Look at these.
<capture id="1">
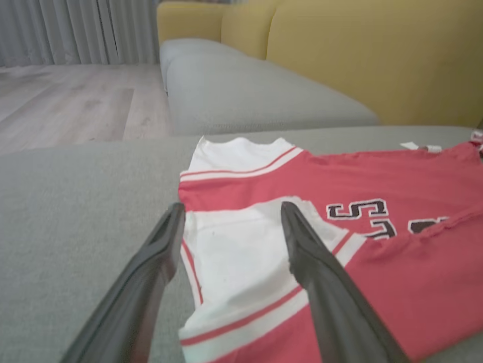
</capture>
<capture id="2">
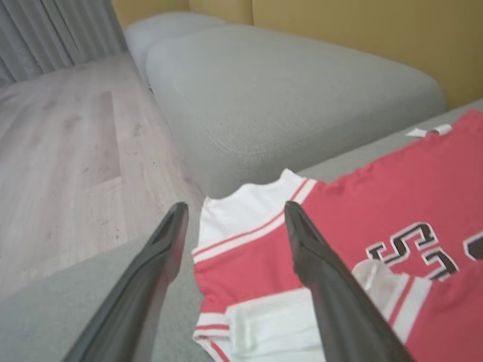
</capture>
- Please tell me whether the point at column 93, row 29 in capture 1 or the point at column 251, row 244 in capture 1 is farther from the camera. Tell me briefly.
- The point at column 93, row 29 in capture 1, by depth.
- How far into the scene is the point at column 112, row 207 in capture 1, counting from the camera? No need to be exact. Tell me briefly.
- Maybe 234 mm.
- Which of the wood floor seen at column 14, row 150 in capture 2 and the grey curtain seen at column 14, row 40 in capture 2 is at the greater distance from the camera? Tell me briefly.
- The grey curtain, by depth.
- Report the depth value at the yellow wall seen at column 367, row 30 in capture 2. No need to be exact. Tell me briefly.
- Approximately 729 mm.
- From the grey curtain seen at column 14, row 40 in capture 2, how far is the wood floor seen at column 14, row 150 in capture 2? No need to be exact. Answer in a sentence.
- That's roughly 1972 mm.
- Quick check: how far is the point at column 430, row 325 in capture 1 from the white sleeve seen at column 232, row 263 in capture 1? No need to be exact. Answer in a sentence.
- They're about 135 mm apart.
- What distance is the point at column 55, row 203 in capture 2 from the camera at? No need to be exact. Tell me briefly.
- Maybe 912 mm.
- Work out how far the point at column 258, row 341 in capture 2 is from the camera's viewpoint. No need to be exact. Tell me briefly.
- 168 mm, roughly.
